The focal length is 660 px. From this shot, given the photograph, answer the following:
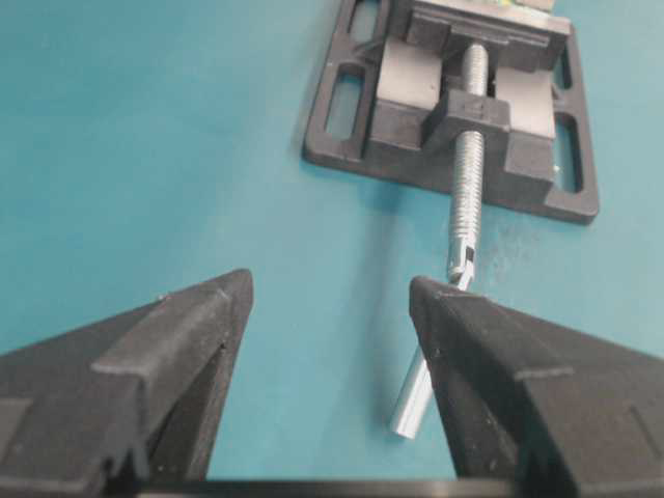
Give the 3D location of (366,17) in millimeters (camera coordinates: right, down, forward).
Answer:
(32, -159, 460)

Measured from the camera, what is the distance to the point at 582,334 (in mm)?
114

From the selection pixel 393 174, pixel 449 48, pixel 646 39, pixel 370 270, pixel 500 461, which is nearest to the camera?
pixel 500 461

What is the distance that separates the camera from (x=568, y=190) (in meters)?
0.385

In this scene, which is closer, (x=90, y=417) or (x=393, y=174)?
(x=90, y=417)

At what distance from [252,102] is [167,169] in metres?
0.072

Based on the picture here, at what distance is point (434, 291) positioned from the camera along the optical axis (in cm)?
15.2

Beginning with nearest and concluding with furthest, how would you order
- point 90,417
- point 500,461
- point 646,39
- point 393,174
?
point 90,417
point 500,461
point 393,174
point 646,39

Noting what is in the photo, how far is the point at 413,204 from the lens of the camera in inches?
14.07

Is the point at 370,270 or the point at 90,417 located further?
the point at 370,270

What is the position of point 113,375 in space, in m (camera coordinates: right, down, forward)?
(-0.028, 0.018, 0.090)

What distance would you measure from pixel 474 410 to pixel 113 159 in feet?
0.876

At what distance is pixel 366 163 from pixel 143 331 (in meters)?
0.262

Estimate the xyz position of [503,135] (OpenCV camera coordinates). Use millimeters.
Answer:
(91, -55, 328)

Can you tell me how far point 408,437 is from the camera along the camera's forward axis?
26.0 centimetres

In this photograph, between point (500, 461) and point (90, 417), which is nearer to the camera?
point (90, 417)

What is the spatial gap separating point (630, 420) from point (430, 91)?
1.002ft

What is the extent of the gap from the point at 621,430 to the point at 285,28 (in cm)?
38.9

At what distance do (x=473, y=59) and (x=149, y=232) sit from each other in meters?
0.204

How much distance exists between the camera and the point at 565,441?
0.089 metres

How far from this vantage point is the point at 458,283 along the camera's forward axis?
275 millimetres

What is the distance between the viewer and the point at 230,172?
0.351m

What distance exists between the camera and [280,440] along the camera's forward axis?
0.269 meters
